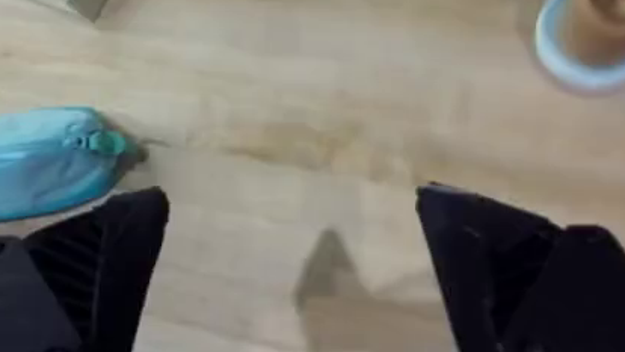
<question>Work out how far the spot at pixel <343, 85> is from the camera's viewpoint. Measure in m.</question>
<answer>about 0.442 meters</answer>
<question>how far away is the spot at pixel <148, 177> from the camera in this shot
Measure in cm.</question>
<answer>about 45.2 centimeters</answer>
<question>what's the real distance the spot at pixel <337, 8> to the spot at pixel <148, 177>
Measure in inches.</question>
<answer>about 8.3 inches</answer>
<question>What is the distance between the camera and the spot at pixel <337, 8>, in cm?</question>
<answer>about 45.6 centimeters</answer>
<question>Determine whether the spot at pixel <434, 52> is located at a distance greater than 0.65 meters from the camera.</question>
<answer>no</answer>
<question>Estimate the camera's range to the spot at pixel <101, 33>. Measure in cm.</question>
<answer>about 48.5 centimeters</answer>
